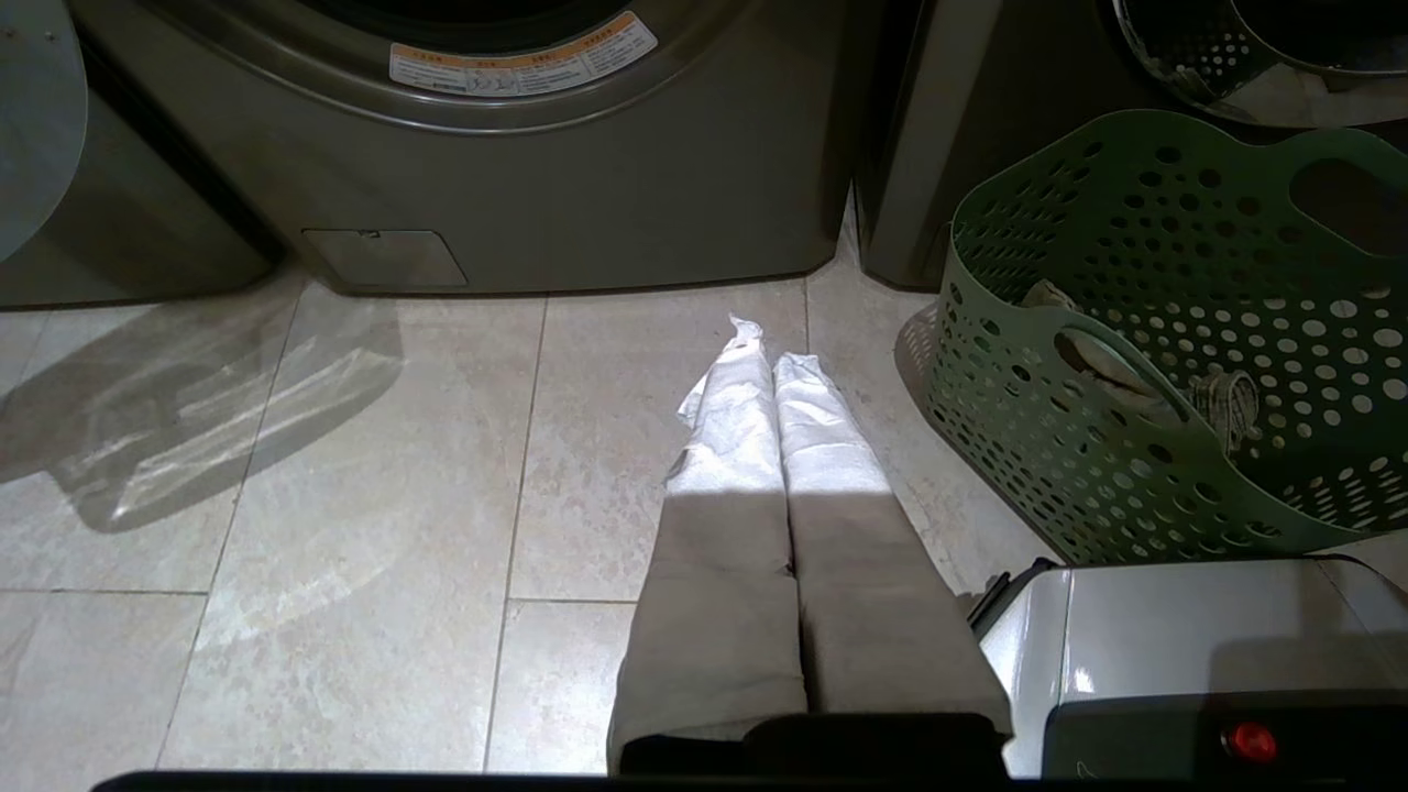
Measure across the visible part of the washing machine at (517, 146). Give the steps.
Actual size ≈ 63.0 cm
Edges: (199, 146), (855, 146)
Size in pixels = 855 - 199 = 656 px
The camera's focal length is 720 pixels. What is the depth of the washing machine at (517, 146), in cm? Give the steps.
Distance = focal length * actual size / size in pixels = 720 * 63.0 / 656 = 69.1 cm
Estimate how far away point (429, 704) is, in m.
0.726
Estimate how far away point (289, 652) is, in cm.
75.2
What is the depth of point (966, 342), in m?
0.624
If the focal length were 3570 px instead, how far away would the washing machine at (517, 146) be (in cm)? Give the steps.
Distance = focal length * actual size / size in pixels = 3570 * 63.0 / 656 = 342.9 cm
